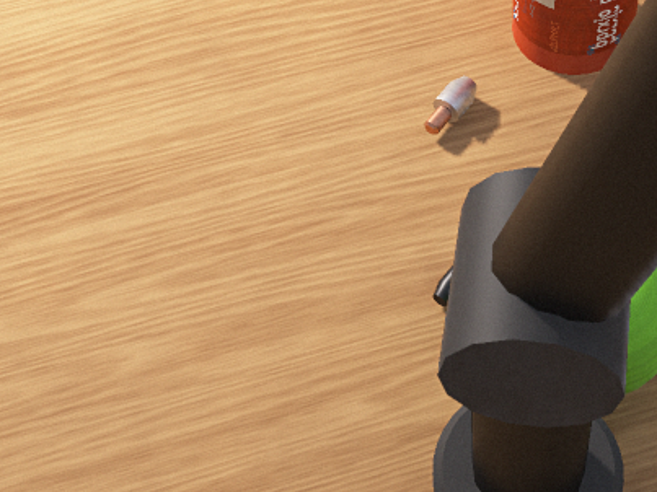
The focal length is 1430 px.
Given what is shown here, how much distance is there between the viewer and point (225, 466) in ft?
2.033

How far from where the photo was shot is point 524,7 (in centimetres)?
69.7

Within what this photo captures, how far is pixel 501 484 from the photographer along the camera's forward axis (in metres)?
0.540

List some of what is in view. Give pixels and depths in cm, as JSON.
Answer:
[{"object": "plug", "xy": [452, 103], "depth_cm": 69.5}]

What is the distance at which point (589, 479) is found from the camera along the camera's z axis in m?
0.564
